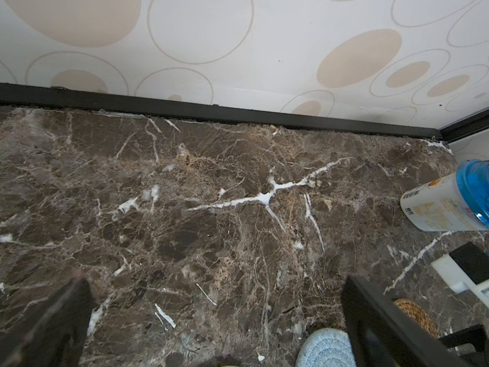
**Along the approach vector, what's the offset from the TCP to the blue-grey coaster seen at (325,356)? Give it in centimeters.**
8.2 cm.

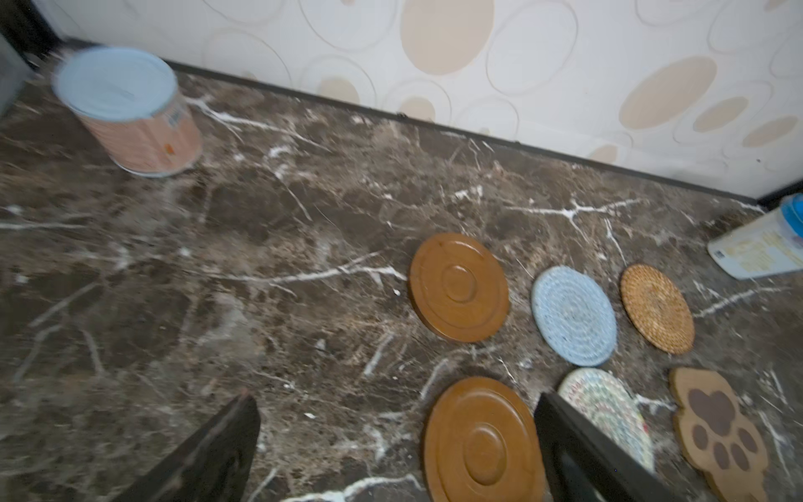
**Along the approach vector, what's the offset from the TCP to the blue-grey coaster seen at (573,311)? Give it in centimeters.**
19.2 cm.

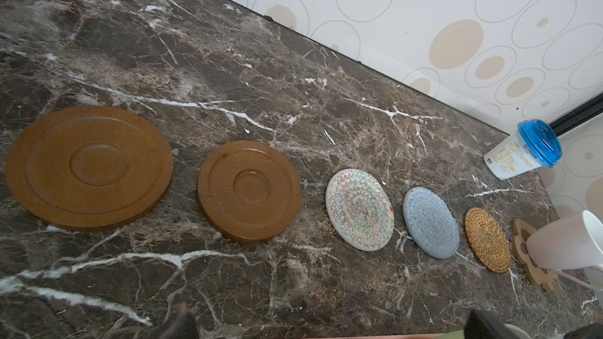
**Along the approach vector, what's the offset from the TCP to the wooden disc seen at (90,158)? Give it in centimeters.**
15.0 cm.

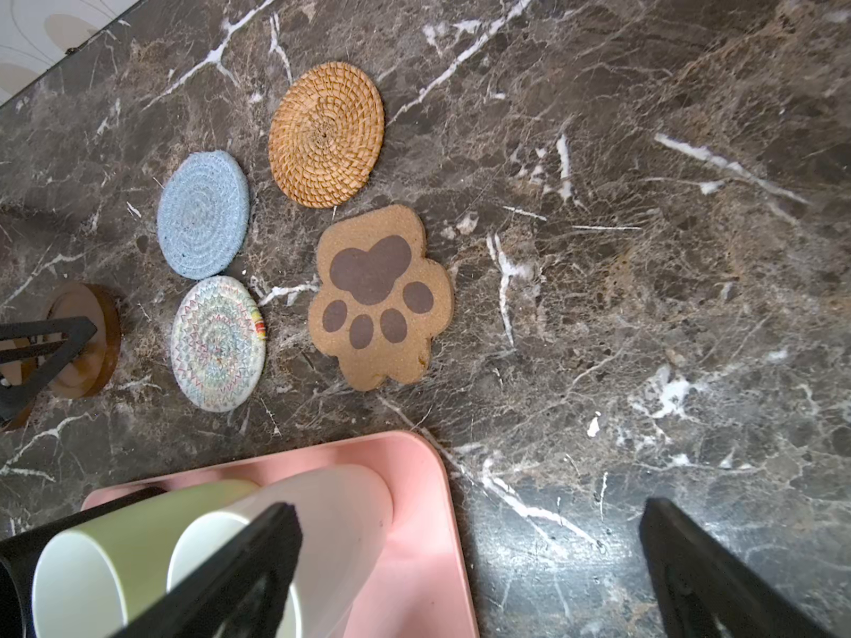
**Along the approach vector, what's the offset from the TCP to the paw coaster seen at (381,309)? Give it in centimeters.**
17.0 cm.

